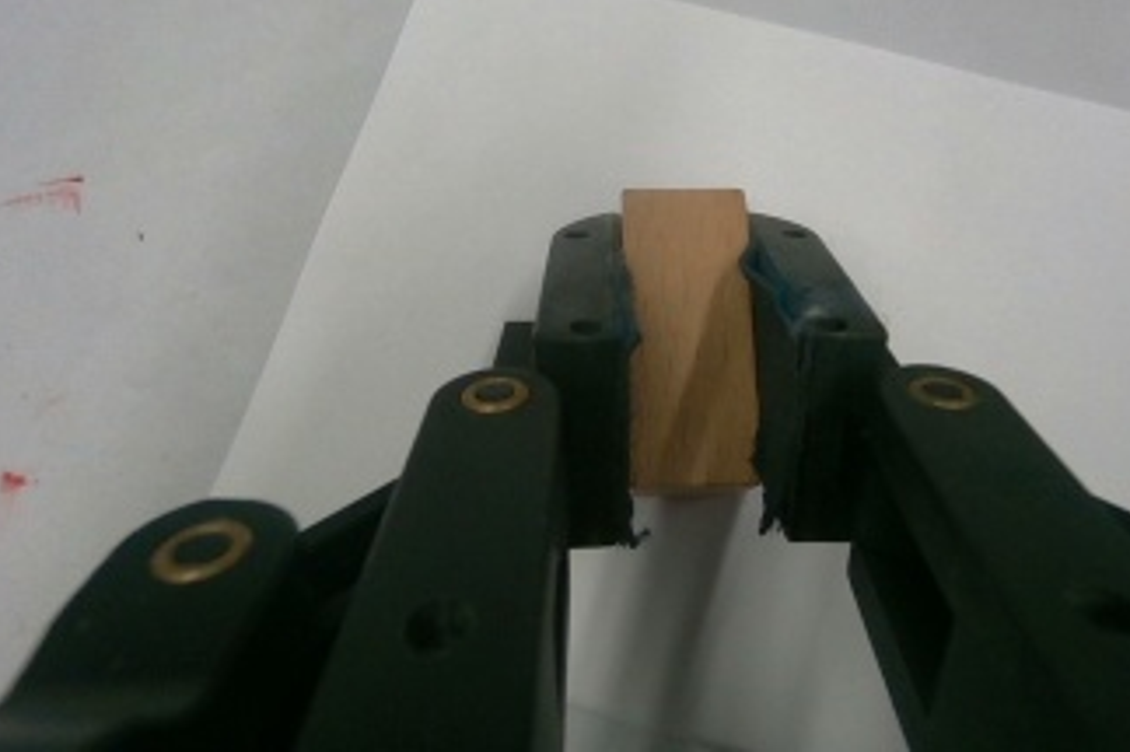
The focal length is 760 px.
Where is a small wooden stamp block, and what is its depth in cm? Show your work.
Location: (687, 351)
Endpoints: (686, 192), (696, 492)
Size in pixels = √((696 - 686)² + (492 - 192)²) = 300 px
True size ≈ 3.9 cm
Depth = focal length × true size / size in pixels = 760 × 3.9 / 300 = 9.9 cm
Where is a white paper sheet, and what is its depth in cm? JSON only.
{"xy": [984, 264], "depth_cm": 11.3}
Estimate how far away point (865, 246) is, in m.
0.11
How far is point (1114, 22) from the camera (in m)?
0.12
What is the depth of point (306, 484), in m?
0.10
